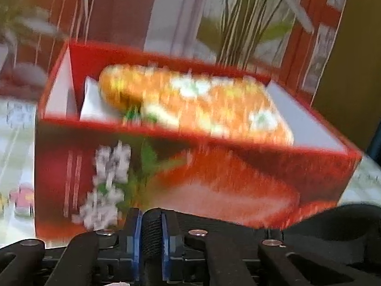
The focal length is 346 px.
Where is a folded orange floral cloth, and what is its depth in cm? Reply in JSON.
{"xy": [202, 106], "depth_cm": 35.2}
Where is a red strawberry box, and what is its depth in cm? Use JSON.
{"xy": [178, 178], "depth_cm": 27.4}
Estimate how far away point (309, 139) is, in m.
0.368
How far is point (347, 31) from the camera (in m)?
0.625
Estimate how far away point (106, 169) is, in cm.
26.3
